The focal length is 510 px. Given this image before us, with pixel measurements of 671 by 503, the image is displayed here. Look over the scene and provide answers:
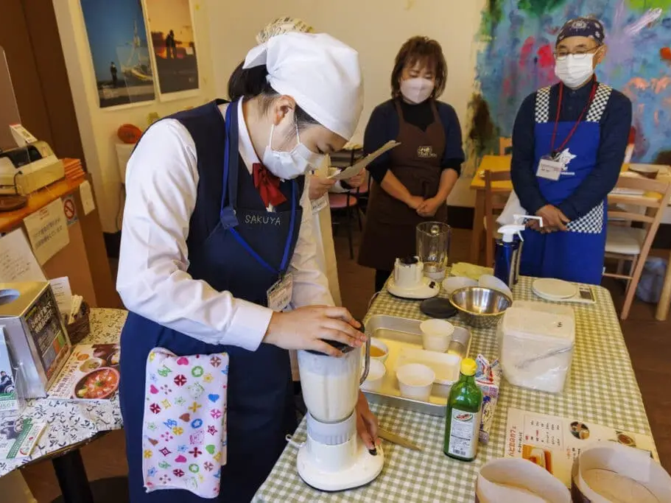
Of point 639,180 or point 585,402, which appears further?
point 639,180

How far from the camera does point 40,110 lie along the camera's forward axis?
329 cm

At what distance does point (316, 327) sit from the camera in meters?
0.87

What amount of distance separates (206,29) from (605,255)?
12.0 feet

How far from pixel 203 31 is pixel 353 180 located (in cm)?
290

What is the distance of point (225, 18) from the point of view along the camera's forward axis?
4427 mm

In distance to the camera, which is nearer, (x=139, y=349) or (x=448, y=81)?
(x=139, y=349)

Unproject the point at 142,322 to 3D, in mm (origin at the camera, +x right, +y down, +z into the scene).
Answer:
(-402, 147, 1068)

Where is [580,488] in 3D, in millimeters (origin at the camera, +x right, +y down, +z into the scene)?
(386, 375, 808)

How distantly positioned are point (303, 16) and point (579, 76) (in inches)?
112

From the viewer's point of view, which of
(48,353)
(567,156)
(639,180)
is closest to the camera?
(48,353)

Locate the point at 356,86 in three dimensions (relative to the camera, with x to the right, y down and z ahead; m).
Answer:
(0.04, -0.30, 0.94)

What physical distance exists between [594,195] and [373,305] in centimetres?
110

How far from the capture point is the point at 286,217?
3.63ft

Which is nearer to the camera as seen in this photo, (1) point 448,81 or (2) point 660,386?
(2) point 660,386

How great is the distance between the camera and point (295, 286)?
1232 millimetres

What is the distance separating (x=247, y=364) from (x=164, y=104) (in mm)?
3475

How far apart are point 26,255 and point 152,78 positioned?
2.81 metres

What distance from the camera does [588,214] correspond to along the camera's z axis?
2124mm

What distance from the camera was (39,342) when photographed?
118cm

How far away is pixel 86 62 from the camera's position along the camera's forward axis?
3.28 m

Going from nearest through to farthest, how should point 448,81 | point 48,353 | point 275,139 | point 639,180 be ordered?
point 275,139 → point 48,353 → point 639,180 → point 448,81

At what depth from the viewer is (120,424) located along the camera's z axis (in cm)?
116
